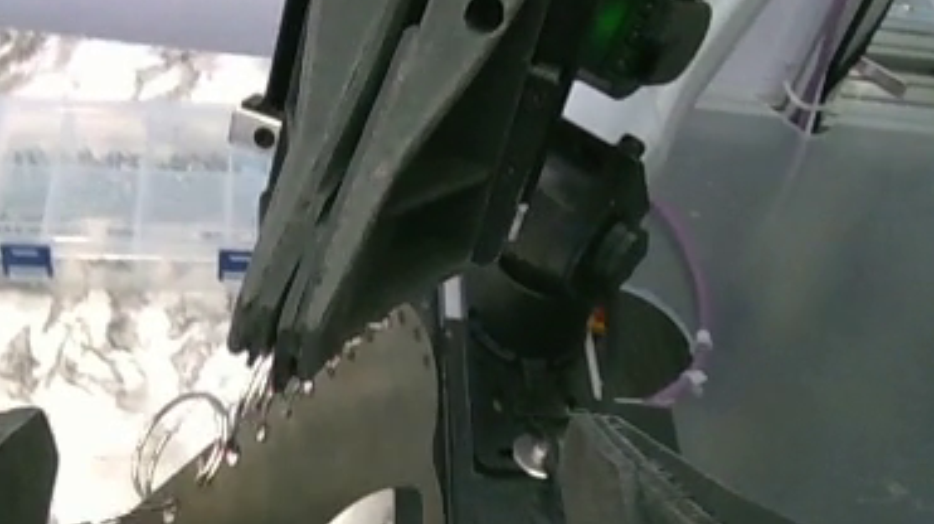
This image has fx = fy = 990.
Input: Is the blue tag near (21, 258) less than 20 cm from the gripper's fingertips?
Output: no
